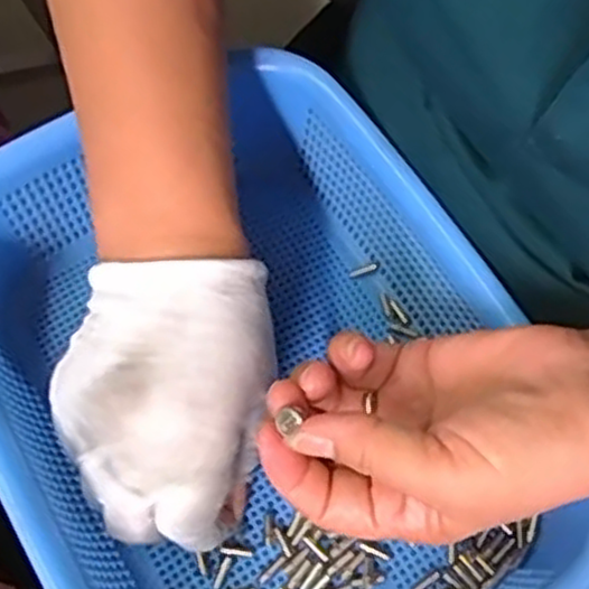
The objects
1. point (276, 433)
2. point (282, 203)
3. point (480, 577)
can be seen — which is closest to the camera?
point (276, 433)

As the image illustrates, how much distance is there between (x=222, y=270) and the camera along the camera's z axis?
1.075ft

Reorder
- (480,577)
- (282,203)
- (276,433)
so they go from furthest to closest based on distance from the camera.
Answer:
(282,203) > (480,577) > (276,433)

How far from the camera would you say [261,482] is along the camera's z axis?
0.368 metres

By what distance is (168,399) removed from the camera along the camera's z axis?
1.005 feet

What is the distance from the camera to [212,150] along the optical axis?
0.334m

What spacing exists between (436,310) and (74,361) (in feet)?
0.564

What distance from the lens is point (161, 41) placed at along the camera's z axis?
0.326m

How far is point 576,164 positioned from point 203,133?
171 mm

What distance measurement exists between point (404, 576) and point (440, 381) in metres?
0.096

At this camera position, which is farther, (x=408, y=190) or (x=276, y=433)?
(x=408, y=190)

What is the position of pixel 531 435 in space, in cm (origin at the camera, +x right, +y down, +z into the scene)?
(7.9, 4.7, 26.5)

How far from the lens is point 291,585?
0.350m

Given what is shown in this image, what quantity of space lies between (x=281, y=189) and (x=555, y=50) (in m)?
0.227

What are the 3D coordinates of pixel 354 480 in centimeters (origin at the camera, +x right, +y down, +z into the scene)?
(2.3, 7.2, 31.2)

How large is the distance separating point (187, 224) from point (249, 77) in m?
0.106

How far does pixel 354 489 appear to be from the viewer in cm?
31.0

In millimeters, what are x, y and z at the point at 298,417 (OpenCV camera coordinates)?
(2, 45, 300)

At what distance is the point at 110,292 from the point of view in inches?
13.33

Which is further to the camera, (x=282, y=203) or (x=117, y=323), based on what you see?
(x=282, y=203)

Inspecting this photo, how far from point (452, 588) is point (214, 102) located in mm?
230

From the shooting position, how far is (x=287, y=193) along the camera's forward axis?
42.5 cm
